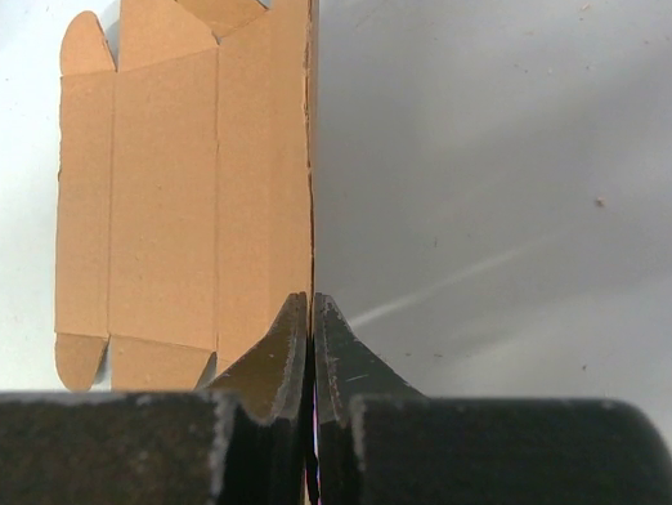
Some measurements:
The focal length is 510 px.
nearest pick (pixel 90,280, pixel 35,21): pixel 90,280
nearest pick (pixel 263,357, pixel 206,276): pixel 263,357
camera range to pixel 572,214: 0.251 m
distance from camera to pixel 577,195: 0.252 m
pixel 261,240 z distance from camera: 0.283 m
Distance (pixel 261,240, pixel 263,357): 0.190 m
